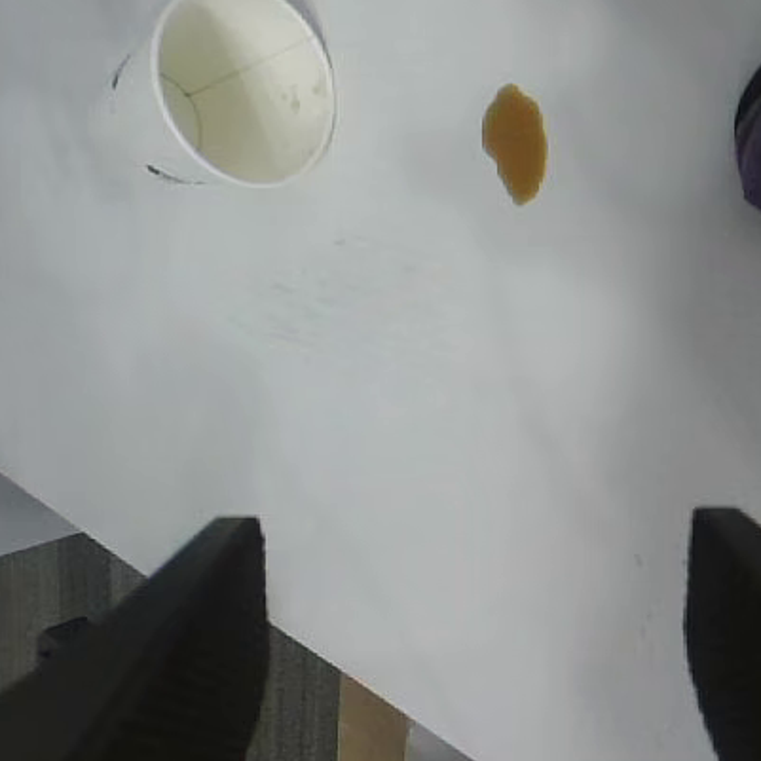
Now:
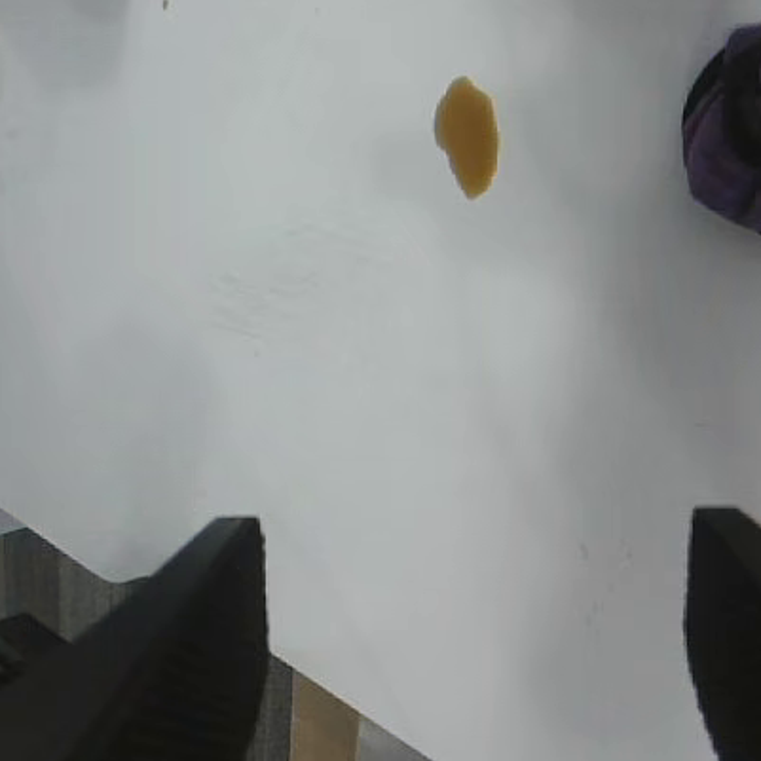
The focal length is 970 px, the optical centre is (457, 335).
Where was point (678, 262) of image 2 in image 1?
[731, 267]
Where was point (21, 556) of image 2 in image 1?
[75, 561]
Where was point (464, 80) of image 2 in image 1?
[511, 87]
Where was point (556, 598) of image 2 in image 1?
[609, 607]
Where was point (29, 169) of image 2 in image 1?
[84, 182]
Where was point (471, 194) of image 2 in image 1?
[519, 200]
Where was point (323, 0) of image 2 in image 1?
[370, 10]
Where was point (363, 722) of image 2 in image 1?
[413, 727]
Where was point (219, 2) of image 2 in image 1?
[268, 15]
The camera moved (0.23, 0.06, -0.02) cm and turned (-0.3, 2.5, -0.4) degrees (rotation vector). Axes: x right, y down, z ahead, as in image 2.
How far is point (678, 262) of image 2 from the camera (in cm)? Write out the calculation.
In image 1: (731, 267)
Lens distortion: small
With the camera's turn undone = (731, 267) rotated by (0.3, -2.5, 0.4) degrees = (686, 264)
Disparity in x = 686 - 678 = 8 px, too small to triangulate
Depth: about 32.9 cm
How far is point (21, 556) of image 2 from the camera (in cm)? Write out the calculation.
In image 1: (75, 561)
Lens distortion: small
With the camera's turn undone = (75, 561) rotated by (0.3, -2.5, 0.4) degrees = (24, 557)
Disparity in x = 24 - 21 = 3 px, too small to triangulate
Depth: about 223.7 cm
